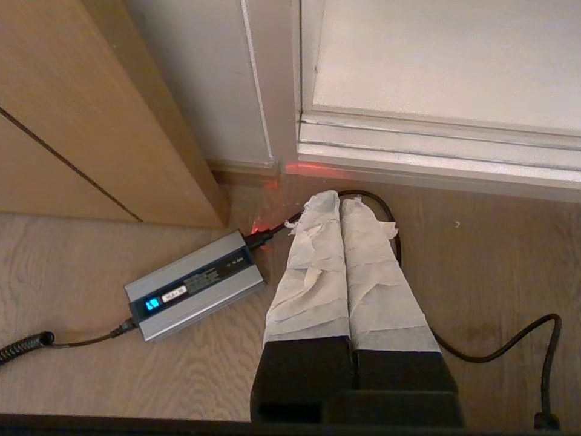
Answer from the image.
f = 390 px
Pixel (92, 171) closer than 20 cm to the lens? No.
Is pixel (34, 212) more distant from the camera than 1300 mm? No.
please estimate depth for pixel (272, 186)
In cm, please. 80.6
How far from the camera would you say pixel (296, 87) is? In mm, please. 555
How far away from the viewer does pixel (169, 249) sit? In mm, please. 769
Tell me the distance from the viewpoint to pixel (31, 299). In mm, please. 745
